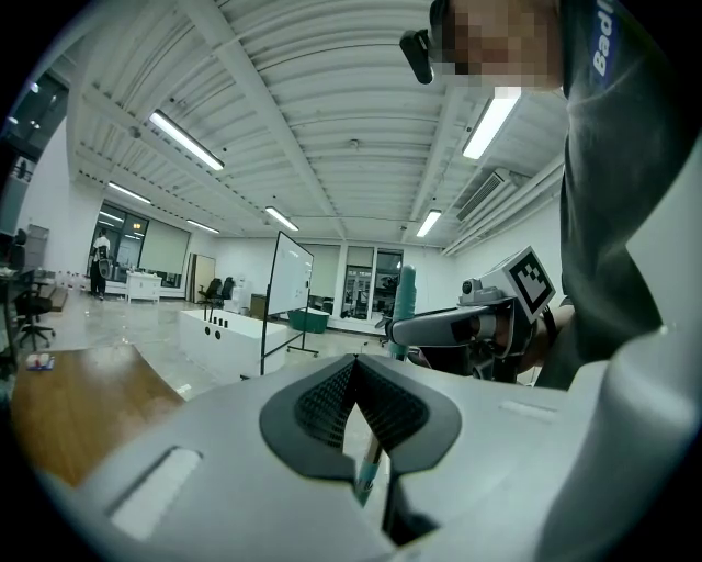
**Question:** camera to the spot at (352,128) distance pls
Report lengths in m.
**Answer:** ~1.48 m

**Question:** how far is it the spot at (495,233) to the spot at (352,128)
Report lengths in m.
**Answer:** ~3.06 m

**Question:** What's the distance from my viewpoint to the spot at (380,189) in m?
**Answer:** ~2.58 m

